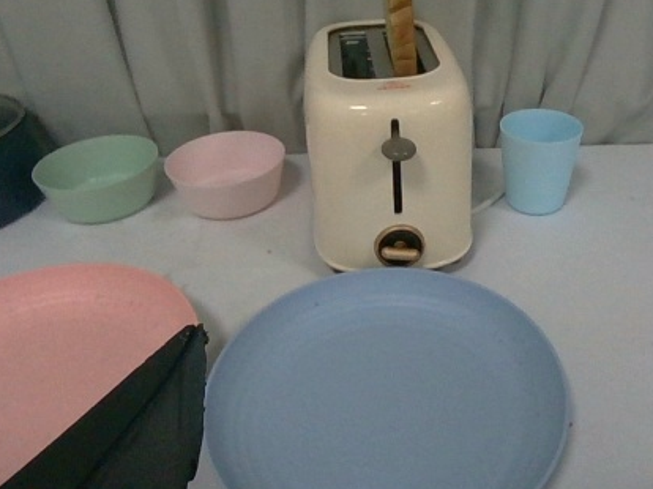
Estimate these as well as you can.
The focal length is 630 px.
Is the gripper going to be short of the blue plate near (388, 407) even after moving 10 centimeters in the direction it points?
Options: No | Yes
Yes
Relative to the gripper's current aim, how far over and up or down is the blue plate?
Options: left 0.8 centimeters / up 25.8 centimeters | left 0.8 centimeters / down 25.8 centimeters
left 0.8 centimeters / down 25.8 centimeters
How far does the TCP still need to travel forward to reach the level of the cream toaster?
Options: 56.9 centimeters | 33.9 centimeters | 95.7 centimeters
33.9 centimeters
